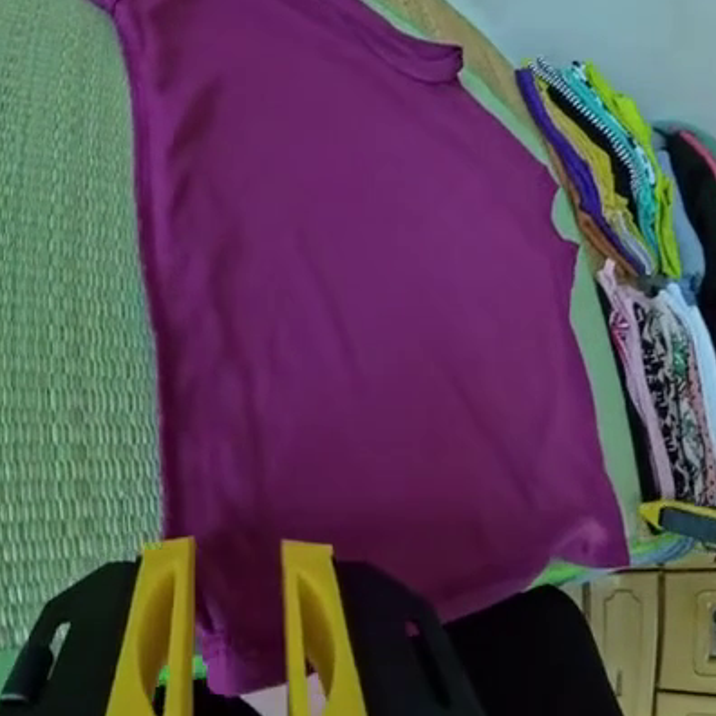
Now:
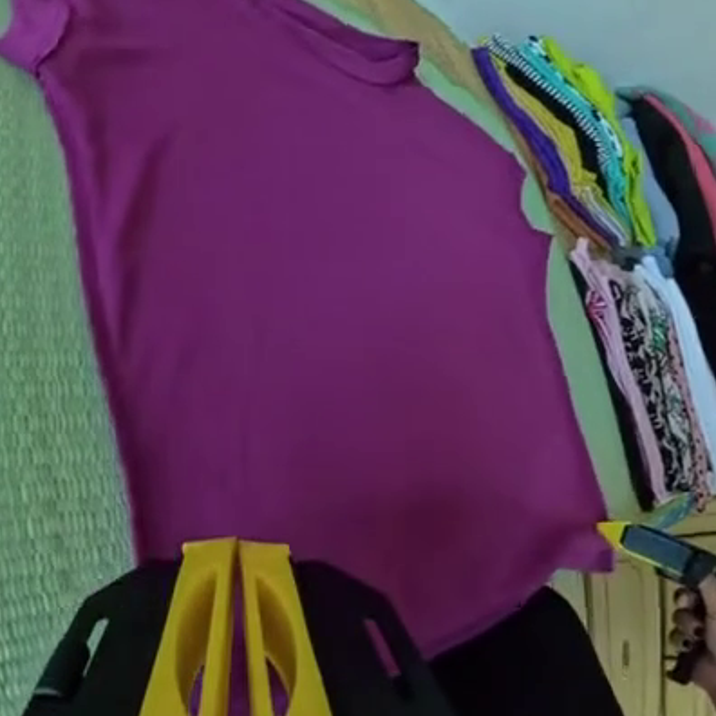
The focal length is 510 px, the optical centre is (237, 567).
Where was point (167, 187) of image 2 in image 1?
[219, 143]
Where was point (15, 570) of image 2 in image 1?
[34, 472]
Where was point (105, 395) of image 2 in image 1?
[142, 320]
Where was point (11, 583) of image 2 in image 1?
[28, 484]
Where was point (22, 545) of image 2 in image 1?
[44, 449]
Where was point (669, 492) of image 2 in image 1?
[679, 515]
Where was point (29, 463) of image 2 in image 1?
[61, 372]
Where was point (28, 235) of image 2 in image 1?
[82, 167]
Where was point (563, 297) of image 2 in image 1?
[587, 311]
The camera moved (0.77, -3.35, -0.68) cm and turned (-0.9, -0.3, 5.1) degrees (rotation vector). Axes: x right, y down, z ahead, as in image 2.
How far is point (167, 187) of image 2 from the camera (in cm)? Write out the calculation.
In image 1: (219, 143)
Lens distortion: too large to triangulate
Depth by eye ≈ 23.7 cm
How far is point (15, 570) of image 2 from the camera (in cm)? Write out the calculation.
In image 1: (34, 472)
Lens distortion: too large to triangulate
Depth by eye ≈ 19.4 cm
